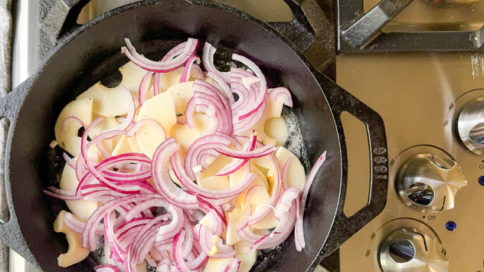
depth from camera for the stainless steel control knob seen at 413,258 Approx. 576 millimeters.
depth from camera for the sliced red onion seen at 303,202 Approx. 611 millimeters.
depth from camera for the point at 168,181 Approx. 605 millimeters.
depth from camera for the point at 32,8 Approx. 625 millimeters.
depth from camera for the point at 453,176 Approx. 568 millimeters.
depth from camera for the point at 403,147 Approx. 616 millimeters.
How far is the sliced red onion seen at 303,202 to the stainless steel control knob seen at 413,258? Approx. 106 millimeters.
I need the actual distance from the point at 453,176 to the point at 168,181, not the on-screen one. Approx. 247 millimeters.
